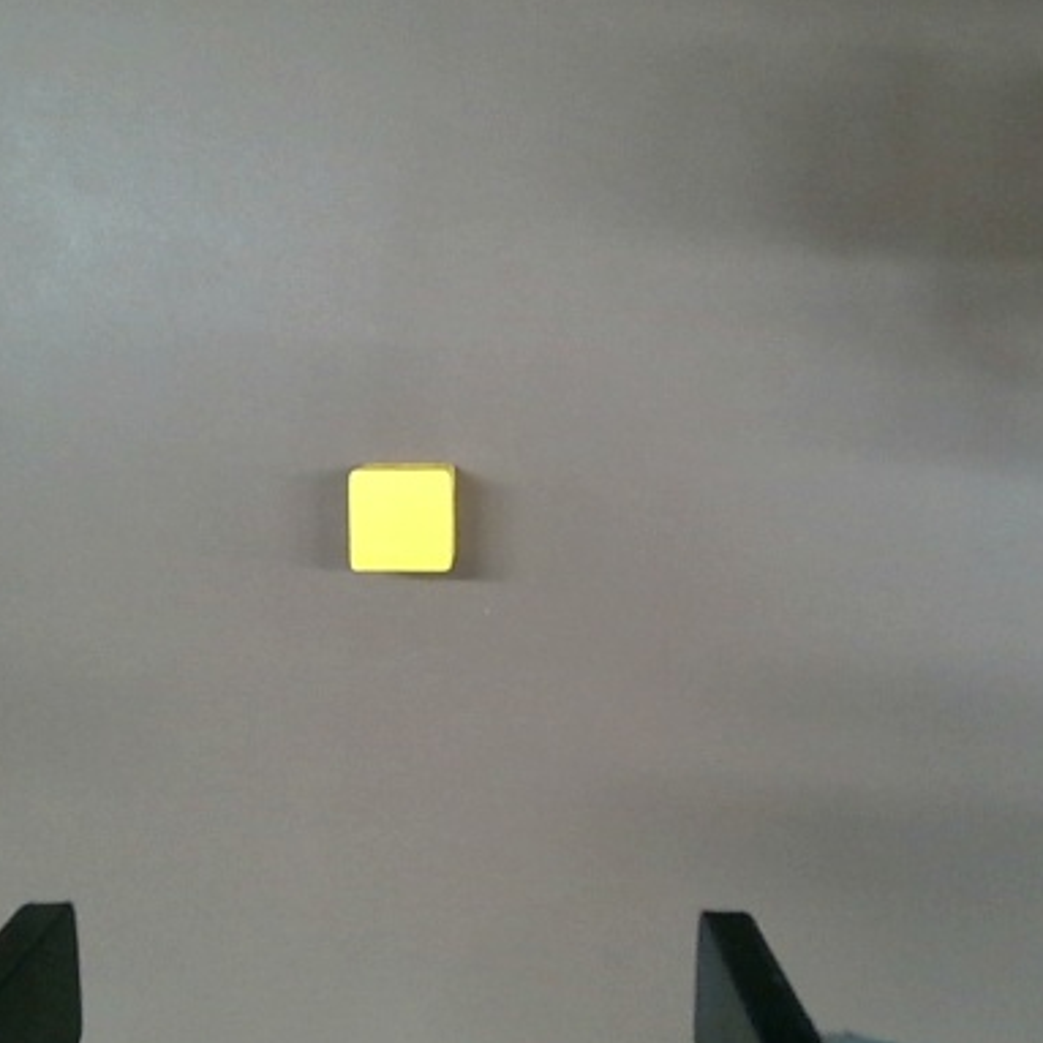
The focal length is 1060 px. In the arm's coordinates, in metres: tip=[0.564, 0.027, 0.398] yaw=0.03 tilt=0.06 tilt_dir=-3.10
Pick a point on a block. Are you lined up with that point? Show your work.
Block: at (401, 502)
Going straight down, the gripper lands at: (487, 579)
Error right in the image ≈ -0.039 m
Error up in the image ≈ 0.044 m
Image right, in the arm's axes = (cos(yaw), sin(yaw)) = (cos(0.03), sin(0.03)) = (1.000, 0.030)
Image up, in the arm's axes = (-sin(yaw), cos(yaw)) = (-0.030, 1.000)
Move = error right * image right + error up * image up = -0.039 * (1.000, 0.030) + 0.044 * (-0.030, 1.000) = (-0.040, 0.043) m
Target = tip + move = (0.564, 0.027) + (-0.040, 0.043) = (0.524, 0.070) m
Length of the move = sqrt((-0.040)^2 + 0.043^2) = 0.059 m
Lined up (within 0.02 m)? 0.059 >= 0.02, so no
